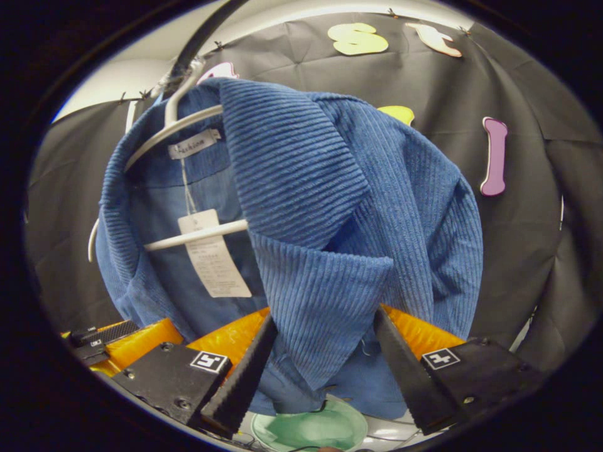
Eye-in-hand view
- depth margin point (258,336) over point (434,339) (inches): 1.0
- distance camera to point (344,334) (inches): 4.4
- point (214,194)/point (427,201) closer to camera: point (427,201)
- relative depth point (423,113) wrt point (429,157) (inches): 12.0
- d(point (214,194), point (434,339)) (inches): 7.1
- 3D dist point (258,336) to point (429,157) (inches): 6.1
